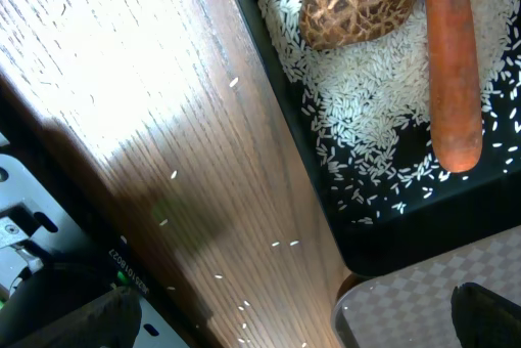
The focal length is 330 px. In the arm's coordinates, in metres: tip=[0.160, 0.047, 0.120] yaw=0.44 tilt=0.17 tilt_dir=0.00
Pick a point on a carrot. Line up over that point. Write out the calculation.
Carrot: at (456, 126)
Spot straight below the gripper: (263, 132)
Gap right in the image ≈ 0.108 m
Gap up in the image ≈ 0.011 m
Image right, in the arm's axes = (cos(yaw), sin(yaw)) = (cos(0.44), sin(0.44)) = (0.905, 0.426)
Image up, in the arm's axes = (-sin(yaw), cos(yaw)) = (-0.426, 0.905)
Move = gap right × image right + gap up × image up = 0.108 × (0.905, 0.426) + 0.011 × (-0.426, 0.905) = (0.093, 0.056) m
Target = tip + move = (0.160, 0.047) + (0.093, 0.056) = (0.253, 0.103) m
Distance to move = √(0.093² + 0.056²) = 0.109 m
Lined up before moving (within 0.02 m)? 0.109 ≥ 0.02, so no
